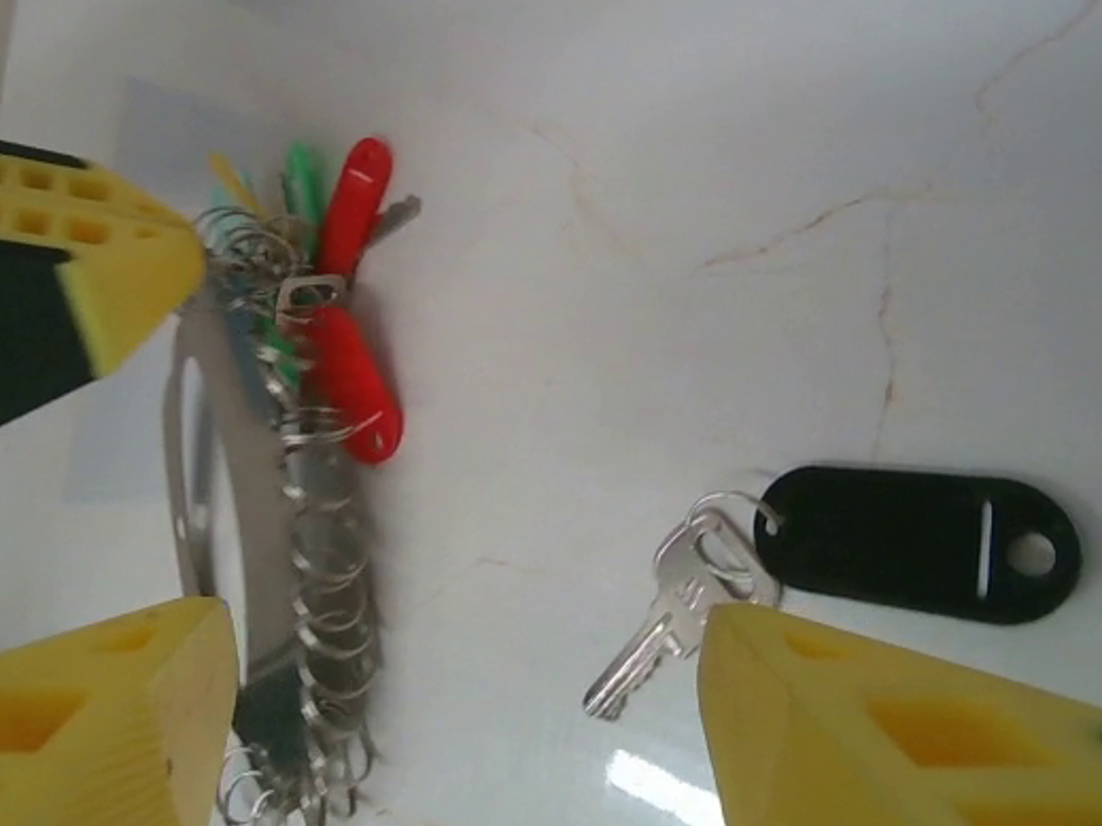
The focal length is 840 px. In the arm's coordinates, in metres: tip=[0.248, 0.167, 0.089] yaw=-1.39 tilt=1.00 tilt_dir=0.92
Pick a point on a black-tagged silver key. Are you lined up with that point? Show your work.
Black-tagged silver key: pixel (907, 544)
Spot straight below the gripper: (778, 595)
Gap right in the image ≈ 0.022 m
Gap up in the image ≈ 0.009 m
Image right, in the arm's axes = (cos(yaw), sin(yaw)) = (cos(-1.39), sin(-1.39)) = (0.180, -0.984)
Image up, in the arm's axes = (-sin(yaw), cos(yaw)) = (0.984, 0.180)
Move = gap right × image right + gap up × image up = 0.022 × (0.180, -0.984) + 0.009 × (0.984, 0.180) = (0.013, -0.020) m
Target = tip + move = (0.248, 0.167) + (0.013, -0.020) = (0.261, 0.147) m
Length of the move = √(0.013² + (-0.020)²) = 0.024 m
Lined up (within 0.02 m)? 0.024 ≥ 0.02, so no
